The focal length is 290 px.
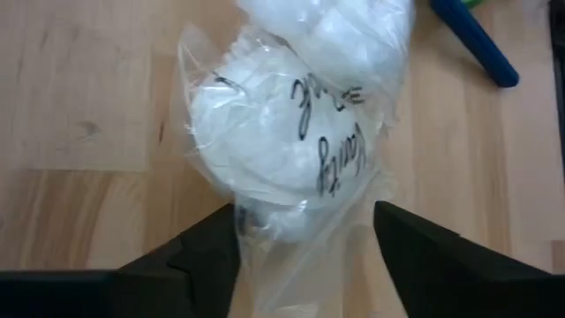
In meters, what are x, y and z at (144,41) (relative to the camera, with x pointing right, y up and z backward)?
(-0.057, 0.049, -0.115)

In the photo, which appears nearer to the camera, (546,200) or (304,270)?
(304,270)

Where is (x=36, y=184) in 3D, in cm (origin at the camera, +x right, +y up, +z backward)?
(-8.7, -0.8, -9.9)

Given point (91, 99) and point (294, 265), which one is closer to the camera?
point (91, 99)

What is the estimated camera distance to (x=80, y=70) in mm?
106

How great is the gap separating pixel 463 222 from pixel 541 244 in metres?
0.075

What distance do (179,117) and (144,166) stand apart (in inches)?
0.95

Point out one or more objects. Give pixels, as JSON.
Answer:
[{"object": "white packet", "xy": [291, 150]}]

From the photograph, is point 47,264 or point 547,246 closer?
point 47,264

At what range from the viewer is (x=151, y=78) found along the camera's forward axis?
0.115m

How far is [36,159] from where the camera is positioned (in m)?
0.099

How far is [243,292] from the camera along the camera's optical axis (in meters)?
0.120

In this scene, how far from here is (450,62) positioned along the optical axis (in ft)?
0.577

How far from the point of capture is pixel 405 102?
160 millimetres

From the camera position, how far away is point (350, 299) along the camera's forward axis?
0.451ft

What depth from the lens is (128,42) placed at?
4.45 inches

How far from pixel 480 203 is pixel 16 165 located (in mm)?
228

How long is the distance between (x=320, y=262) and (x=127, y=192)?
88mm
